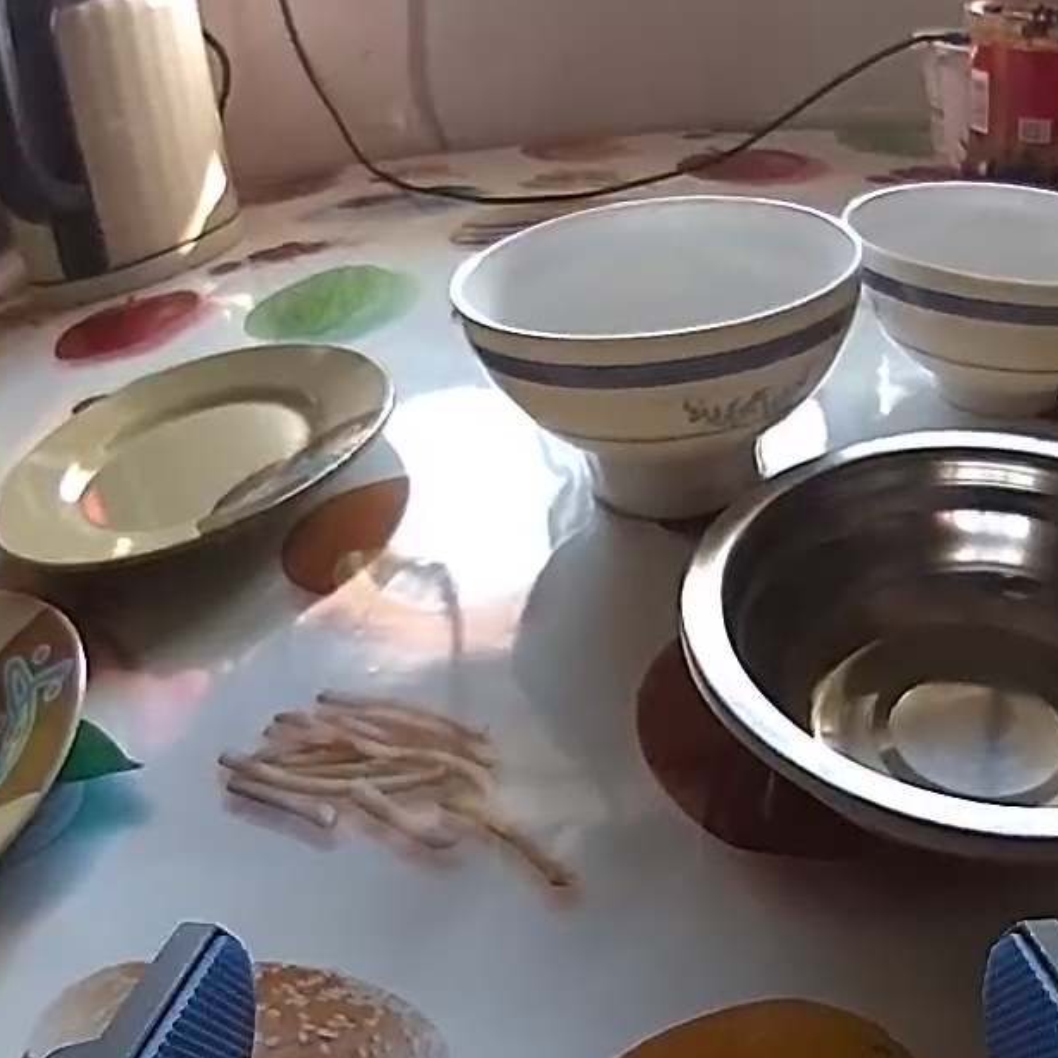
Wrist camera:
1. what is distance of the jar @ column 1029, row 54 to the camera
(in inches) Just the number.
17.5
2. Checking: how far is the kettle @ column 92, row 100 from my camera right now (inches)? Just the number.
18.9
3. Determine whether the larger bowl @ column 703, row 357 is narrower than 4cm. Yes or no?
no
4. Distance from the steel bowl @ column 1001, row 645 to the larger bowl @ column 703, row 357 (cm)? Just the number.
9.6
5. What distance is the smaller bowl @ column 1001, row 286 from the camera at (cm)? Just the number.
27.4
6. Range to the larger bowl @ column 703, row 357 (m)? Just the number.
0.236
